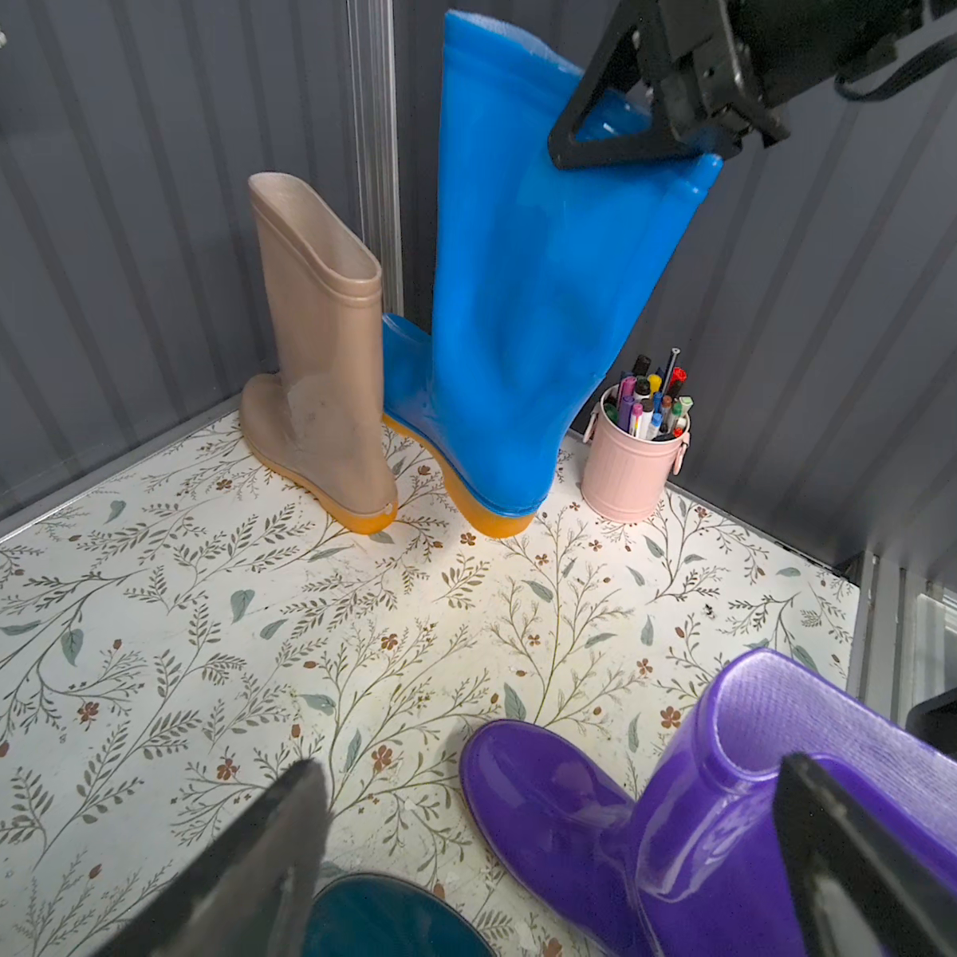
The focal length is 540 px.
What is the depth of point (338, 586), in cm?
49.3
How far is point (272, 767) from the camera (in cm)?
38.6
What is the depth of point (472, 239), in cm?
32.4
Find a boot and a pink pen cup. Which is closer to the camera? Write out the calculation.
Boot: pixel (310, 410), depth ~ 46.5 cm
Pink pen cup: pixel (629, 466), depth ~ 55.2 cm
Comparison: 46.5 < 55.2
Closer to the camera: boot
